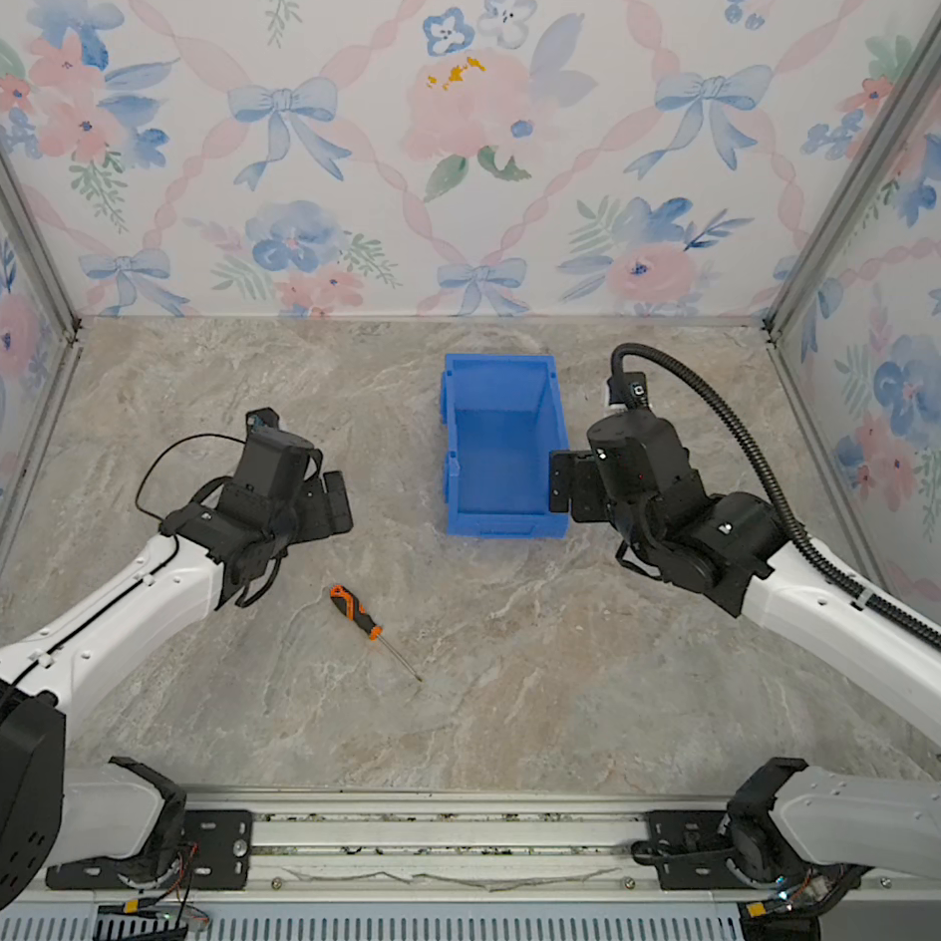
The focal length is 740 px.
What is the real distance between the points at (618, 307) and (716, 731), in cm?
67.3
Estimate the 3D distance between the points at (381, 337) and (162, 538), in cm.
67.4
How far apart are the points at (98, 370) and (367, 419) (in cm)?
43.3
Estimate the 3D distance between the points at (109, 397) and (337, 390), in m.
0.35
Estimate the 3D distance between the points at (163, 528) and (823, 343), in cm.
106.1
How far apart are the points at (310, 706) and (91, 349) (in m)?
0.68
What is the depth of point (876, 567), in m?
1.00
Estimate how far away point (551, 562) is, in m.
0.96
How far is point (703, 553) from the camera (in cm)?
55.0
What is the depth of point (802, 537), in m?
0.54
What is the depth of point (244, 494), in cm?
66.5
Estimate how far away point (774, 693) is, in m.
0.86
